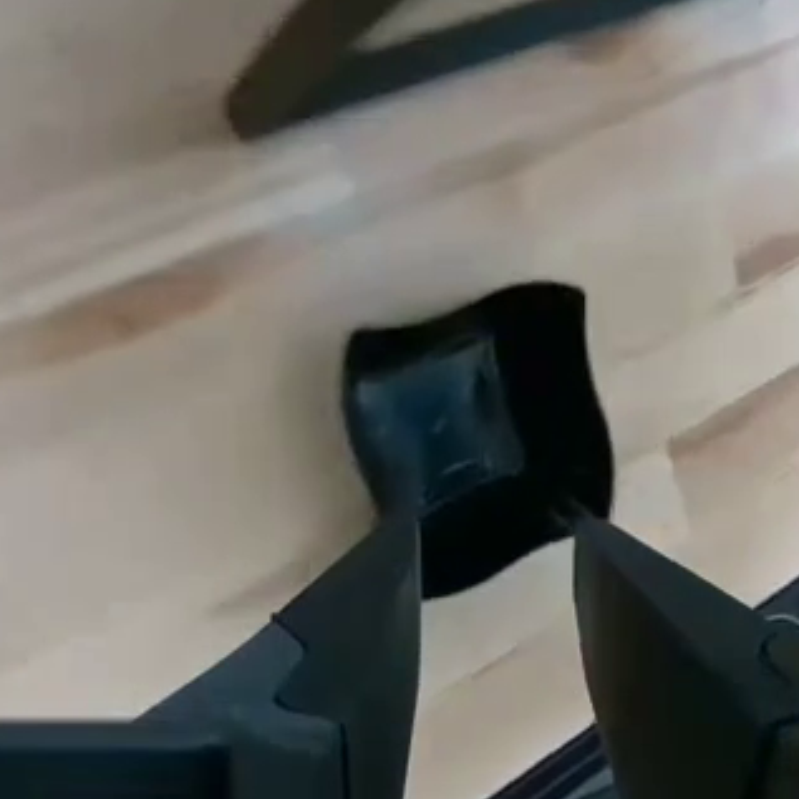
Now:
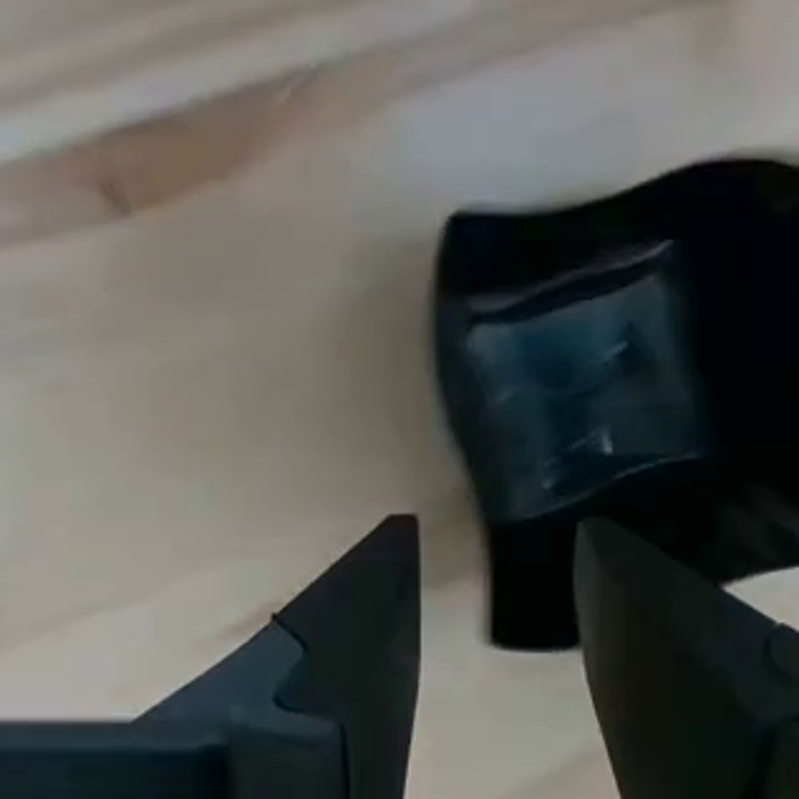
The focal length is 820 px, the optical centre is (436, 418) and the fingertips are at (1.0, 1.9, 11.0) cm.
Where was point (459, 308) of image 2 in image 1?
[359, 390]
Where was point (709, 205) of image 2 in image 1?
[512, 313]
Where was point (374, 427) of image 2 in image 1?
[299, 470]
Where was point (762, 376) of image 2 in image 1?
[551, 420]
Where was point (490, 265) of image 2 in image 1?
[377, 361]
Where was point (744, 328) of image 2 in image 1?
[539, 390]
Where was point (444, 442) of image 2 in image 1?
[351, 476]
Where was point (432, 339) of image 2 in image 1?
[343, 411]
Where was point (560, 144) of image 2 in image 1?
[416, 277]
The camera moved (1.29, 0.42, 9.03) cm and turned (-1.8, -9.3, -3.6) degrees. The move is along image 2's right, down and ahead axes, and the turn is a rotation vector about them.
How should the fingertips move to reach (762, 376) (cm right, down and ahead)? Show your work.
Match in image 1: (551, 420)
Lens distortion: small
With the camera's turn undone = (551, 420) rotated by (1.8, 9.3, 3.6) degrees = (692, 406)
Shift in x = 692 − 762 = -70 px
Pixels from centre = 692 − 436 = 256 px
Depth = (focal length × move right − pixels from centre × move ahead) ÷ shift = (820 × 1.29 − 256 × 9.03) ÷ (-70) = (1057.8 − 2311.68) ÷ (-70) = -1253.88 ÷ (-70) = 17.9 cm
Right of the camera = (x − centre x) × depth ÷ focal length = (762 − 436) × 17.9 ÷ 820 = 7.1 cm
Down from the camera = (y − centre y) × depth ÷ focal length = (376 − 418) × 17.9 ÷ 820 = -0.9 cm
From the fingertips = (right, down, depth) − fingertips = (7.1, -0.9, 17.9) − (1.0, 1.9, 11.0) = (6.1, -2.8, 6.9) cm
Between the fingers? no
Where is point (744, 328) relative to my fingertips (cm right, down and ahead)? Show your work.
Match in image 1: (539, 390)
Lens distortion: small
With the camera's turn undone = (539, 390) rotated by (1.8, 9.3, 3.6) degrees = (681, 374)
Shift in x = 681 − 744 = -63 px
Pixels from centre = 681 − 436 = 245 px
Depth = (focal length × move right − pixels from centre × move ahead) ÷ shift = (820 × 1.29 − 245 × 9.03) ÷ (-63) = (1057.8 − 2212.35) ÷ (-63) = -1154.55 ÷ (-63) = 18.3 cm
Right of the camera = (x − centre x) × depth ÷ focal length = (744 − 436) × 18.3 ÷ 820 = 6.9 cm
Down from the camera = (y − centre y) × depth ÷ focal length = (328 − 418) × 18.3 ÷ 820 = -2.0 cm
From the fingertips = (right, down, depth) − fingertips = (6.9, -2.0, 18.3) − (1.0, 1.9, 11.0) = (5.9, -3.9, 7.3) cm
Between the fingers? no
